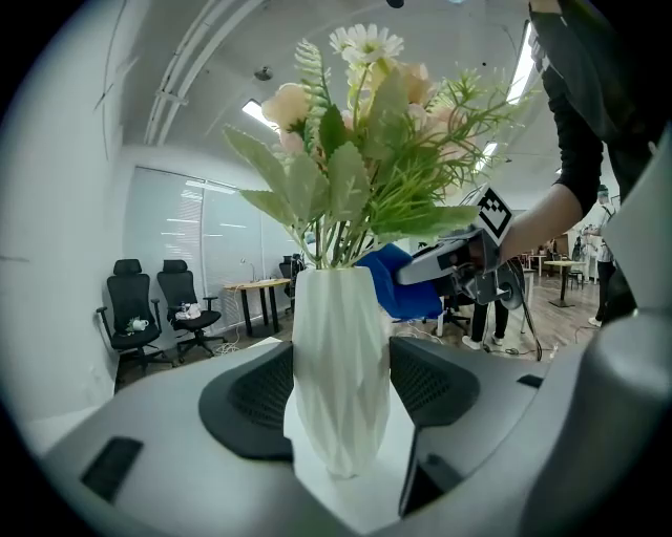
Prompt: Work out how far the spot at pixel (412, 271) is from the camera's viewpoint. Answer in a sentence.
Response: The distance between the lens and the spot at pixel (412, 271) is 193 millimetres.

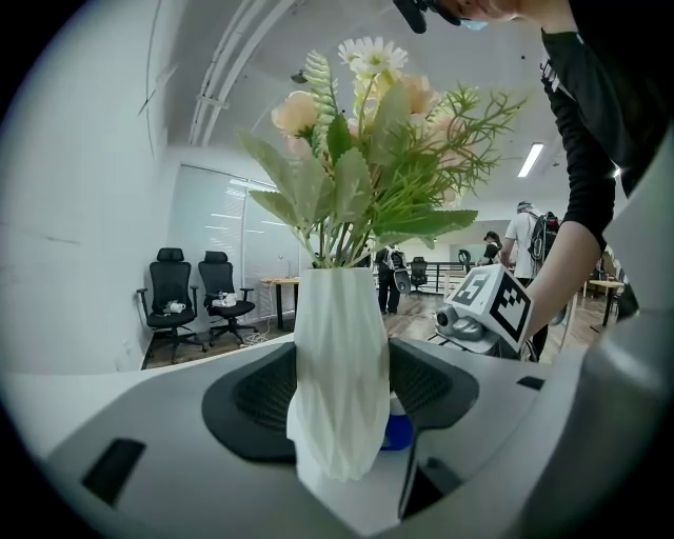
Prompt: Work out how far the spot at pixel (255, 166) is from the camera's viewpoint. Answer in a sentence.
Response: The distance between the lens and the spot at pixel (255, 166) is 2261 millimetres.

